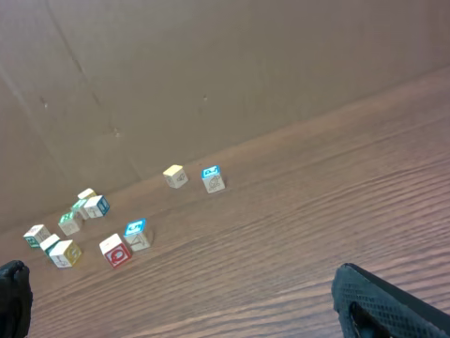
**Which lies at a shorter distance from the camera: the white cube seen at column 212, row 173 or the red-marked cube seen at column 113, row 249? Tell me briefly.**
The red-marked cube.

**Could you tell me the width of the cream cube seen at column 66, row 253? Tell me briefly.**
I'd estimate 4.2 centimeters.

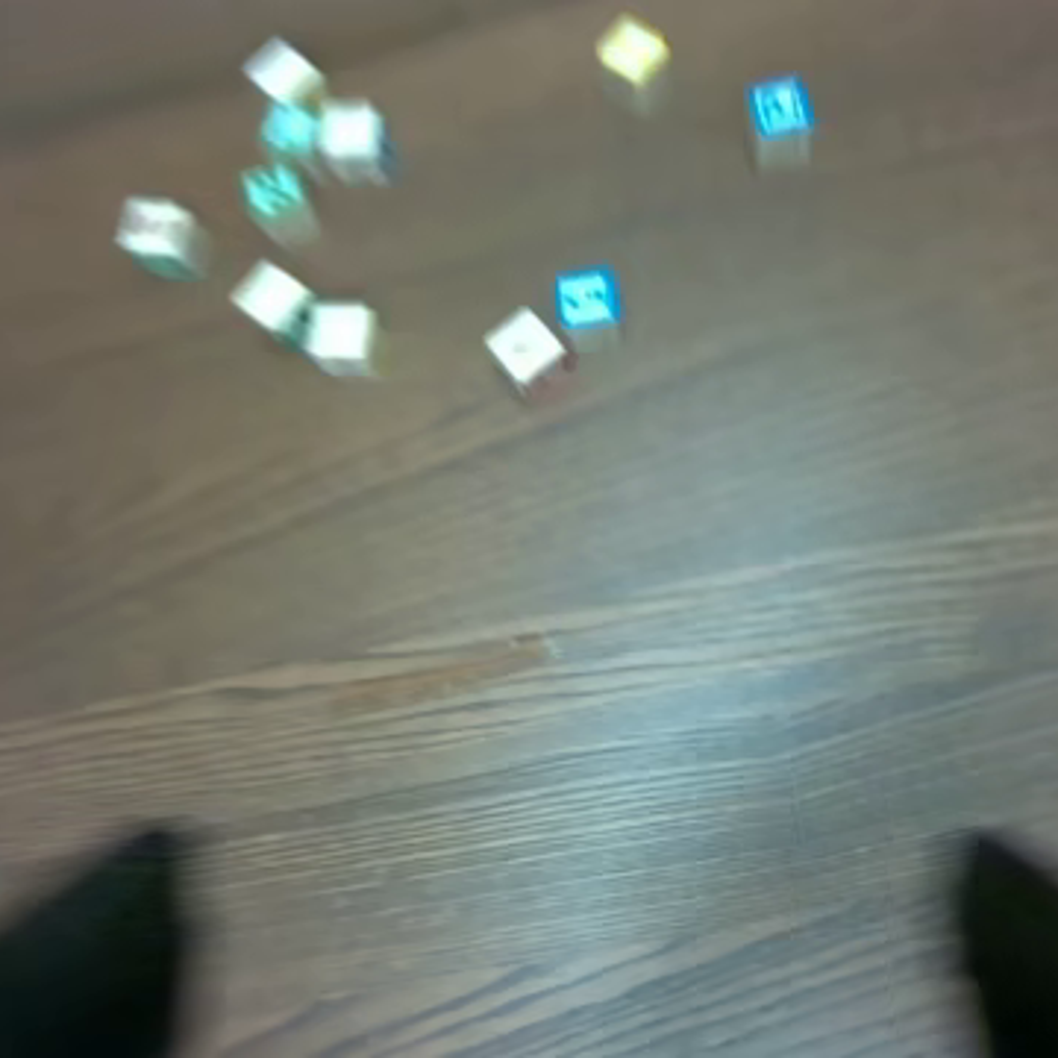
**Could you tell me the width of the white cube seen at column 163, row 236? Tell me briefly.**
I'd estimate 4.8 centimeters.

